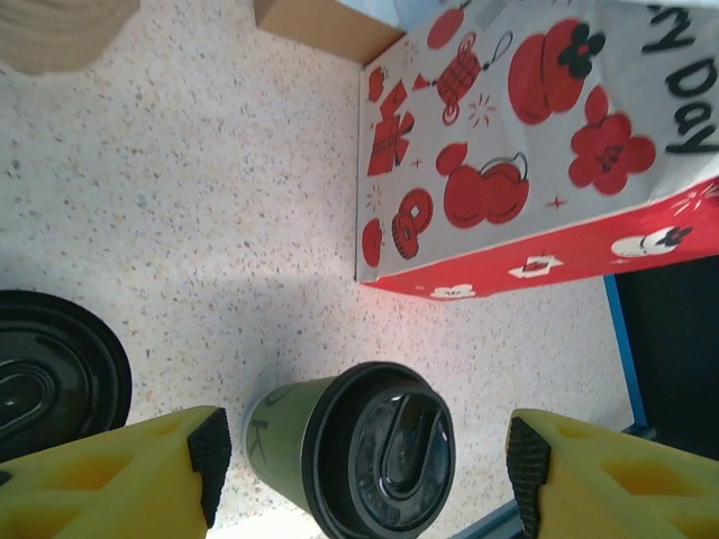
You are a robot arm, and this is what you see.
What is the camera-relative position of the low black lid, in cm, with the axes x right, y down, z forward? (-13.8, 4.6, 19.3)
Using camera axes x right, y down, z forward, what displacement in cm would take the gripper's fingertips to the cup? (-0.1, 4.7, 9.8)
